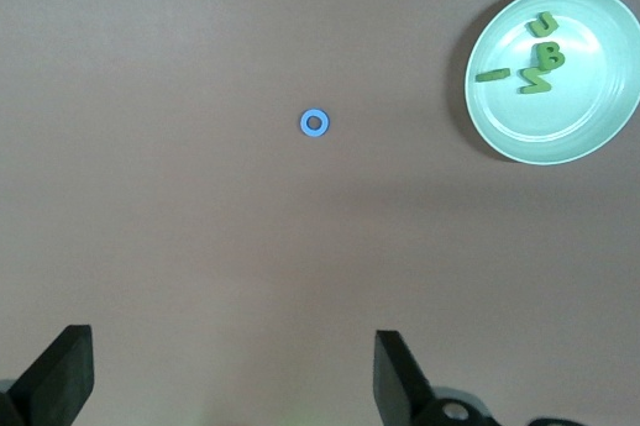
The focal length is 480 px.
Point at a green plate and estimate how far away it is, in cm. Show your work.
Pixel: (534, 124)
Edges: (497, 15), (616, 133)
Span in pixels = sqrt((616 - 497)**2 + (133 - 15)**2) = 168 px
Actual span ~ 19.8 cm
Distance from the camera = focal length * actual span / span in pixels = 480 * 19.8 / 168 = 56.6 cm
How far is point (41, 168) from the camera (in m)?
0.61
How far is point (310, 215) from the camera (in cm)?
60.8
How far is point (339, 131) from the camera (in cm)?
58.1
